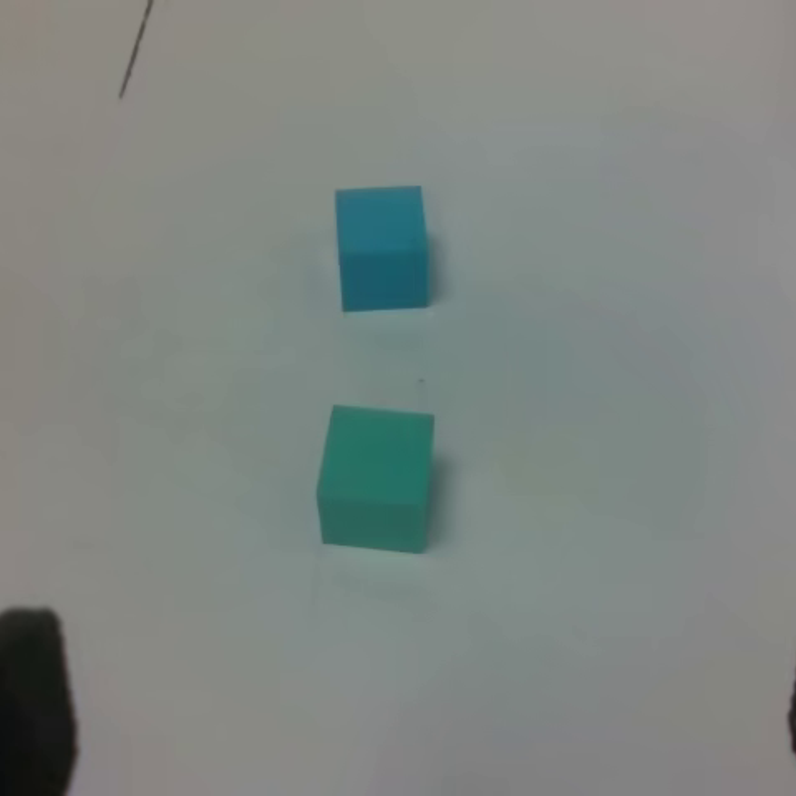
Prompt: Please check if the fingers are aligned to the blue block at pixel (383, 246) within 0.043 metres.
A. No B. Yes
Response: B

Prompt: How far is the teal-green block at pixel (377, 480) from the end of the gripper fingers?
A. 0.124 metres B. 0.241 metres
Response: B

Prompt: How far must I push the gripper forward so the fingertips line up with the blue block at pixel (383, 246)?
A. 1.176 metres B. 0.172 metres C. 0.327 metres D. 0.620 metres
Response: C

